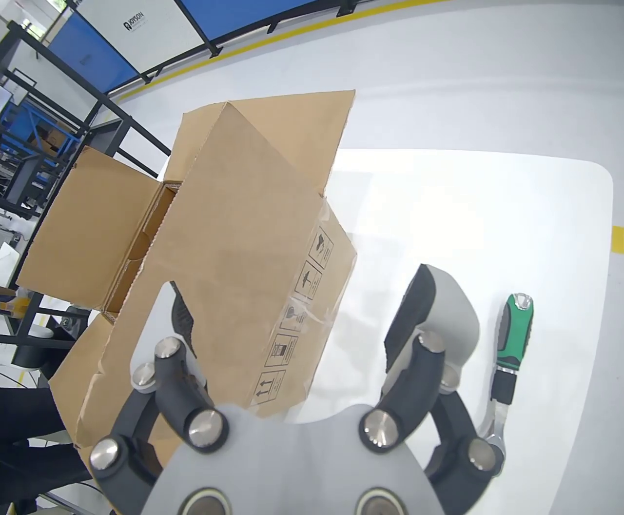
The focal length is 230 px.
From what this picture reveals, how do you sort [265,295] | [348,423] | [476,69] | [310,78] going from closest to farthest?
[348,423] → [265,295] → [476,69] → [310,78]

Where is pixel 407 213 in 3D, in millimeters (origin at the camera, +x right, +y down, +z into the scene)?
(153, -67, 360)

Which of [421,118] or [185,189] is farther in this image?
[421,118]

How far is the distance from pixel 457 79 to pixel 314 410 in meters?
1.589

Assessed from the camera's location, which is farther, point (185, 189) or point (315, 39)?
point (315, 39)

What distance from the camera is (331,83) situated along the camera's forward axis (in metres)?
1.503

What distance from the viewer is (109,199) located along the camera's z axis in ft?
1.160

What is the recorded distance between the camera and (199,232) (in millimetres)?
160

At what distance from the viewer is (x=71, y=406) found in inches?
10.65

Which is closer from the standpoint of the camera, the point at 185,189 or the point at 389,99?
the point at 185,189

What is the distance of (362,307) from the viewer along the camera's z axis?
13.75 inches

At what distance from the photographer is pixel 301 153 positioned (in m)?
0.257

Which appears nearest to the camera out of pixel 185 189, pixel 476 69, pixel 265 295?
pixel 185 189

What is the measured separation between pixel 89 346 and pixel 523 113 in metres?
1.568

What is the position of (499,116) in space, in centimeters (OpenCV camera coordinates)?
(84.3, -62.7, 97.0)

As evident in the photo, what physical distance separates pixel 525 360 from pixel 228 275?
1.091ft

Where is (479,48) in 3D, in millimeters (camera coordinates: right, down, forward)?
(922, -1134, 1143)

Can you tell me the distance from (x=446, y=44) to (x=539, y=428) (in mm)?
1820

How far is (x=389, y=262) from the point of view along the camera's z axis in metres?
0.351

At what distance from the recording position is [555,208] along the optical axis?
11.04 inches

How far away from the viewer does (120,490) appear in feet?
0.198

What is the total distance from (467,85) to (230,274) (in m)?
1.529

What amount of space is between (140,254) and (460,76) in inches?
63.25
